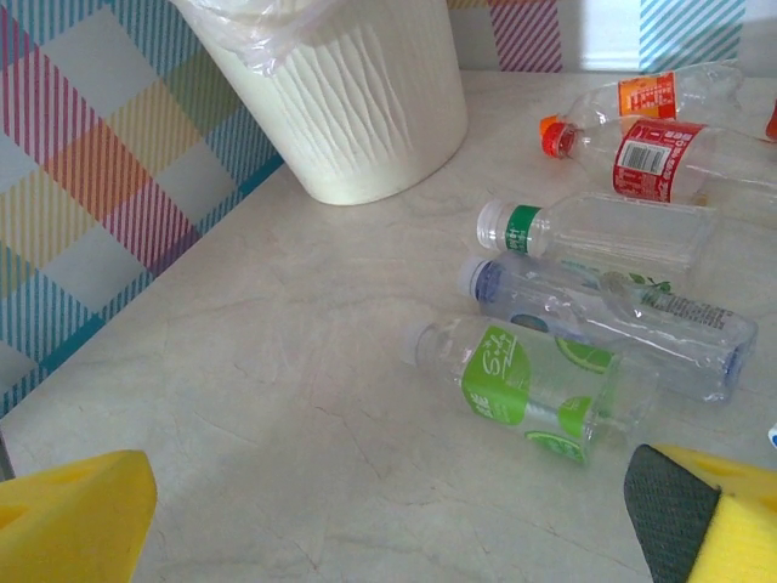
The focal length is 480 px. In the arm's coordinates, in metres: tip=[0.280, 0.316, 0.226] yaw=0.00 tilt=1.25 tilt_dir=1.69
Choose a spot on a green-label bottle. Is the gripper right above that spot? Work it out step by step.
Green-label bottle: at (534, 388)
Where the gripper would land: below the picture
Offset right in the picture ~ 0.030 m
Offset up in the picture ~ 0.105 m
Picture right, in the arm's axes = (cos(yaw), sin(yaw)) = (cos(0.00), sin(0.00)) = (1.000, 0.000)
Picture up, in the arm's axes = (-sin(yaw), cos(yaw)) = (0.000, 1.000)
Move = offset right * picture right + offset up * picture up = 0.030 * (1.000, 0.000) + 0.105 * (0.000, 1.000) = (0.030, 0.105) m
New position = tip + move = (0.280, 0.316) + (0.030, 0.105) = (0.310, 0.421) m
Length of the move = sqrt(0.030**2 + 0.105**2) = 0.109 m
Lined up (within 0.02 m)? 0.109 >= 0.02, so no
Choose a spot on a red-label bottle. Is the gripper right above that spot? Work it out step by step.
Red-label bottle: at (656, 159)
Where the gripper would land: below the picture
Offset right in the picture ~ 0.154 m
Offset up in the picture ~ 0.268 m
Picture right, in the arm's axes = (cos(yaw), sin(yaw)) = (cos(0.00), sin(0.00)) = (1.000, 0.000)
Picture up, in the arm's axes = (-sin(yaw), cos(yaw)) = (0.000, 1.000)
Move = offset right * picture right + offset up * picture up = 0.154 * (1.000, 0.000) + 0.268 * (0.000, 1.000) = (0.154, 0.268) m
New position = tip + move = (0.280, 0.316) + (0.154, 0.268) = (0.434, 0.584) m
Length of the move = sqrt(0.154**2 + 0.268**2) = 0.309 m
Lined up (within 0.02 m)? 0.309 >= 0.02, so no
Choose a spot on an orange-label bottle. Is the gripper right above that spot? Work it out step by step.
Orange-label bottle: at (656, 94)
Where the gripper would land: below the picture
Offset right in the picture ~ 0.185 m
Offset up in the picture ~ 0.351 m
Picture right, in the arm's axes = (cos(yaw), sin(yaw)) = (cos(0.00), sin(0.00)) = (1.000, 0.000)
Picture up, in the arm's axes = (-sin(yaw), cos(yaw)) = (0.000, 1.000)
Move = offset right * picture right + offset up * picture up = 0.185 * (1.000, 0.000) + 0.351 * (0.000, 1.000) = (0.185, 0.351) m
New position = tip + move = (0.280, 0.316) + (0.185, 0.351) = (0.465, 0.667) m
Length of the move = sqrt(0.185**2 + 0.351**2) = 0.397 m
Lined up (within 0.02 m)? 0.397 >= 0.02, so no
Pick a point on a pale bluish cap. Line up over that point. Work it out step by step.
Pale bluish cap: at (472, 277)
Where the gripper would land: below the picture
Offset right in the picture ~ 0.008 m
Offset up in the picture ~ 0.212 m
Picture right, in the arm's axes = (cos(yaw), sin(yaw)) = (cos(0.00), sin(0.00)) = (1.000, 0.000)
Picture up, in the arm's axes = (-sin(yaw), cos(yaw)) = (0.000, 1.000)
Move = offset right * picture right + offset up * picture up = 0.008 * (1.000, 0.000) + 0.212 * (0.000, 1.000) = (0.008, 0.212) m
New position = tip + move = (0.280, 0.316) + (0.008, 0.212) = (0.288, 0.528) m
Length of the move = sqrt(0.008**2 + 0.212**2) = 0.212 m
Lined up to begin with (within 0.02 m)? 0.212 >= 0.02, so no
